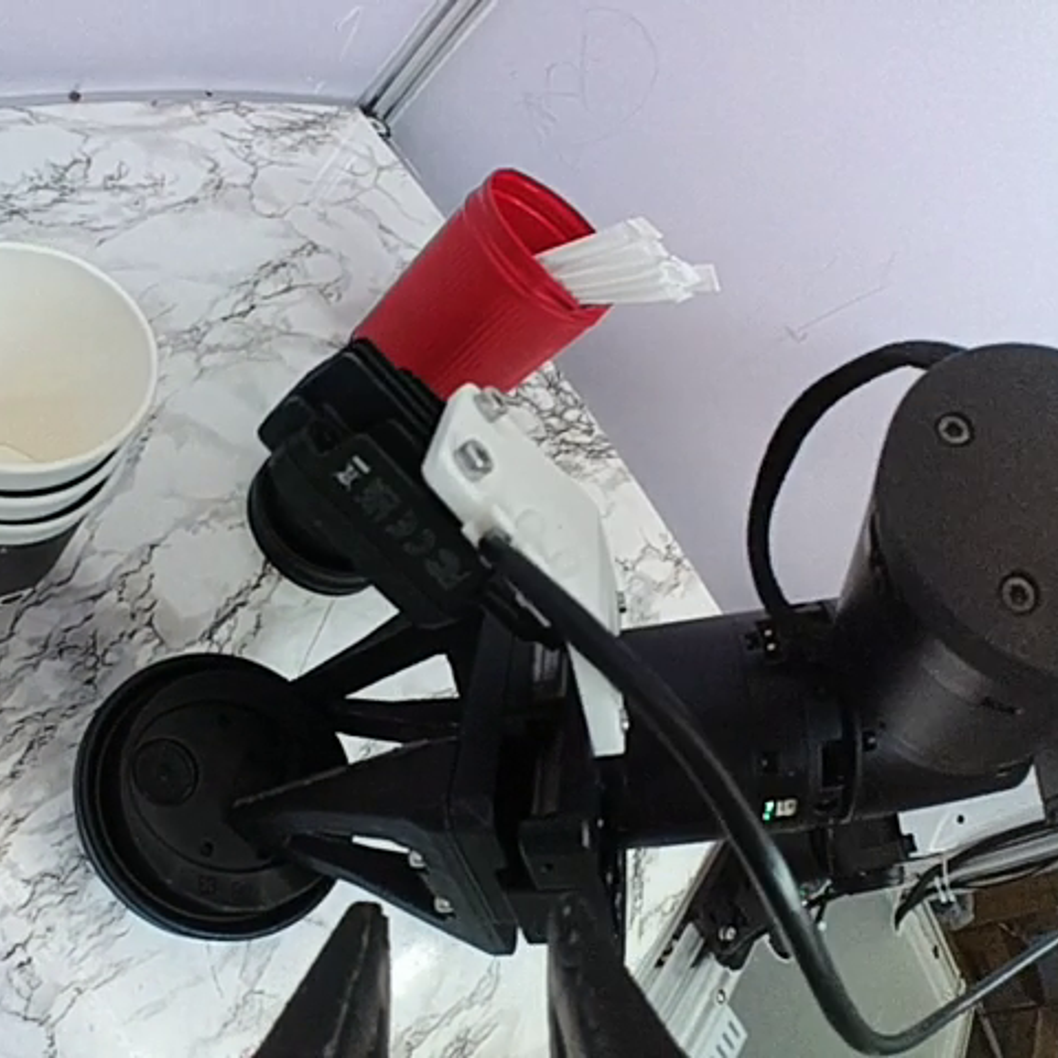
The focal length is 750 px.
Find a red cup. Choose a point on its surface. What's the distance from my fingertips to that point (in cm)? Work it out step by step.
Where the fingertips would meet: at (467, 930), depth ≈ 9.3 cm
Red cup: at (479, 314), depth ≈ 40.6 cm
Forward = object depth − fingertip depth = 40.6 − 9.3 = 31.3 cm
Right of the fingertips ≈ 1.0 cm
Down from the fingertips ≈ -18.2 cm
Total distance = √(forward² + right² + down²) = √(31.3² + 1.0² + (-18.2)²) = 36.2 cm
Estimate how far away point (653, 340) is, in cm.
64.5
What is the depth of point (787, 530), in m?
0.623
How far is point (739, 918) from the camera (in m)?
0.463
